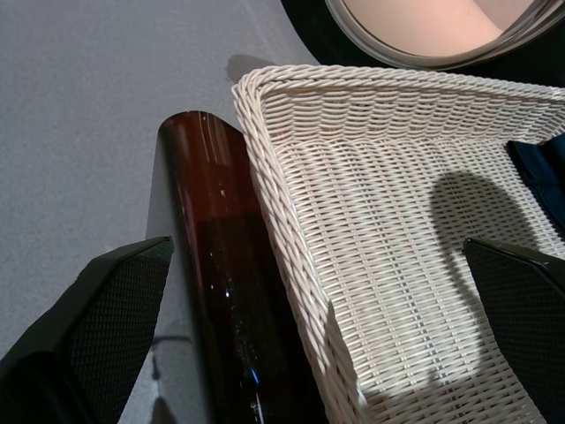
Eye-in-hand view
Please give distance of the dark bar located at (213, 291) from the surface at (543, 131). In centimeters, please. Round it. Just the number.
Answer:
44
Let me know the depth of the dark bar located at (213, 291). In centimeters, please. Round it. Just the number.
Answer:
22
Which of the surface at (453, 178) and the surface at (554, 296) is at the greater distance from the camera?
Answer:
surface at (453, 178)
Is the gap between the camera and the surface at (370, 344) smaller than 20 centimeters?
Answer:
No
Depth to the surface at (201, 40), please. In centimeters, please. Round it. Just the number.
Answer:
80
Need the farther of the surface at (95, 55) and the surface at (543, 131) from the camera.
Answer:
surface at (95, 55)
What is the depth value of the surface at (178, 228) in centimeters? Round it. Just the number.
Answer:
25
